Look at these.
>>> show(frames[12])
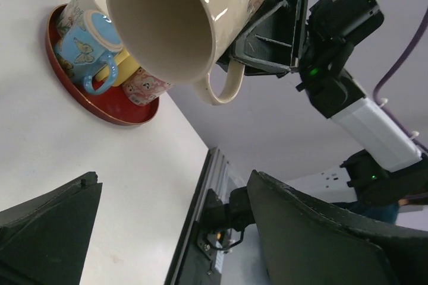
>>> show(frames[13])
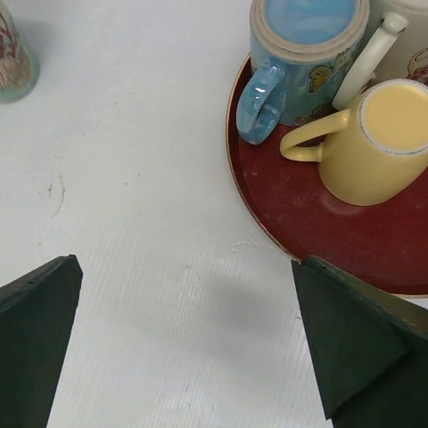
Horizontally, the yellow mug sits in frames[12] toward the left.
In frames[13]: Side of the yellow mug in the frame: right.
